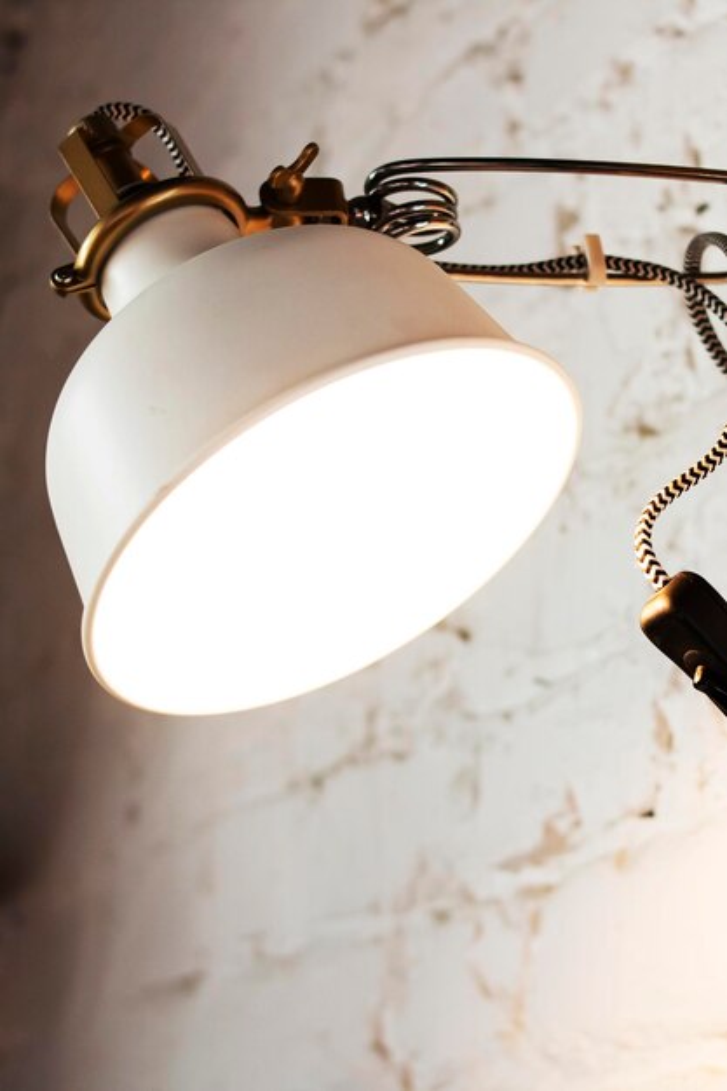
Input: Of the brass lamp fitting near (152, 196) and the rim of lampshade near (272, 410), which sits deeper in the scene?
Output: The brass lamp fitting
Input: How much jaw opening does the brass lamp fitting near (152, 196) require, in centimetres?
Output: 5.4cm
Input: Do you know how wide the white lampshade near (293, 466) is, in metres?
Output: 0.125m
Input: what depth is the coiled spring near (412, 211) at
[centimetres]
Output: 55.6cm
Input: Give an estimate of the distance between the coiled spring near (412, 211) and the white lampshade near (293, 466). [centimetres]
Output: 8.4cm
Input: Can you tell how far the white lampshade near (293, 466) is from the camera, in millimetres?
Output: 523mm
